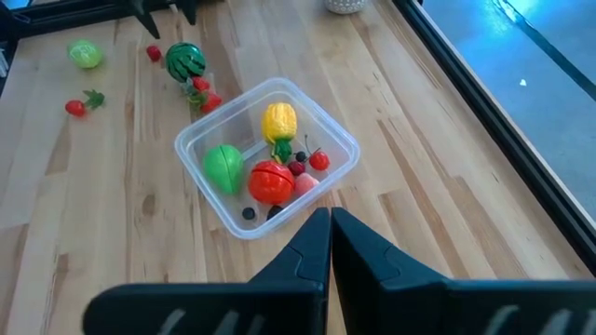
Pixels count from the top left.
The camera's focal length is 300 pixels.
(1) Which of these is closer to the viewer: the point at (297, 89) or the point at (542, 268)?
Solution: The point at (542, 268).
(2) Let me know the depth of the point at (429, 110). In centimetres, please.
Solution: About 44.8 cm.
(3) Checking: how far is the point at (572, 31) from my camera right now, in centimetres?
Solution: The camera is 165.8 cm from the point at (572, 31).
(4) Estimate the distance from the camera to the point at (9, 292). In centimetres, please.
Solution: Approximately 34.7 cm.
